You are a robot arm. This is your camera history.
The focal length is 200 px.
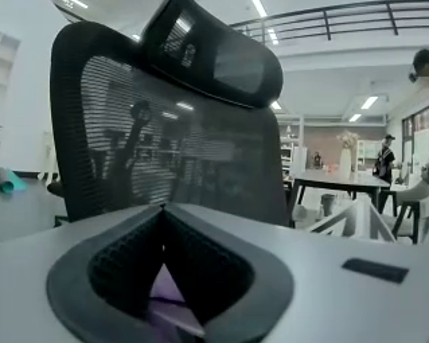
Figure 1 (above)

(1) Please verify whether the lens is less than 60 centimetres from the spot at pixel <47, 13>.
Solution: Nope.
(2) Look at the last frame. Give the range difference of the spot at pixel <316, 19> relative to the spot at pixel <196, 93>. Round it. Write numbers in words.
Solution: Two hundred sixty-nine centimetres.
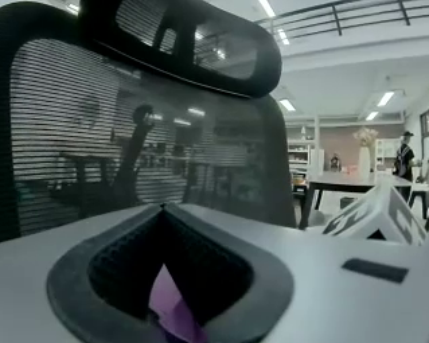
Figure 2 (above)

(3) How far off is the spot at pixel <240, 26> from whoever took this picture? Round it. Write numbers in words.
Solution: Thirty centimetres.
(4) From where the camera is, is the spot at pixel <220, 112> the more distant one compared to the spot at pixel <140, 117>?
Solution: Yep.
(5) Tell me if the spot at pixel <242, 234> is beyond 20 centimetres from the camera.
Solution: Nope.
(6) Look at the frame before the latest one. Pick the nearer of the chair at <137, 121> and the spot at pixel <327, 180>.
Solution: The chair at <137, 121>.
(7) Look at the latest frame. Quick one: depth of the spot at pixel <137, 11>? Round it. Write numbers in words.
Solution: Seventeen centimetres.
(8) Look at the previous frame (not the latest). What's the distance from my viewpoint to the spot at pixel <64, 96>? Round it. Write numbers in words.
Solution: Fourteen centimetres.
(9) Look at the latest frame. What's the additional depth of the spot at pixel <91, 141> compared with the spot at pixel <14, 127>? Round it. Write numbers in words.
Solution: Six centimetres.
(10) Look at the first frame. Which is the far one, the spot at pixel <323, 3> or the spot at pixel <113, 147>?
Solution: The spot at pixel <323, 3>.
